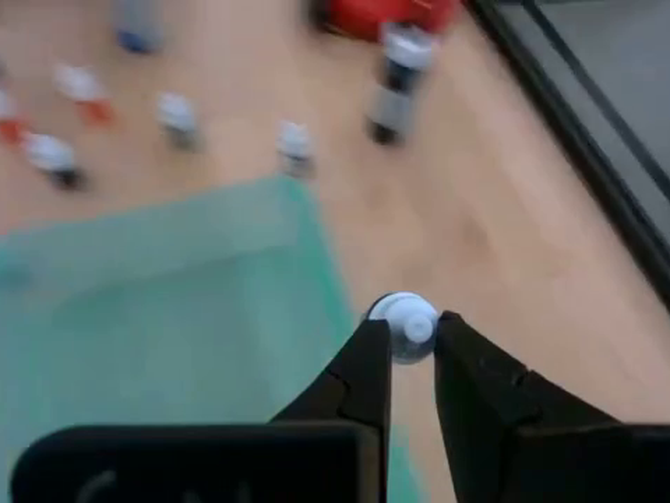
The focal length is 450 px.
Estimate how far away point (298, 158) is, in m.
0.354
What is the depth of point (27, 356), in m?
0.269
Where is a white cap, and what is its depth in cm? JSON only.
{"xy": [49, 152], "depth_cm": 30.1}
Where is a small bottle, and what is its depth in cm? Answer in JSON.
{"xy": [176, 112], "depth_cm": 33.6}
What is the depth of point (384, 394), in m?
0.067
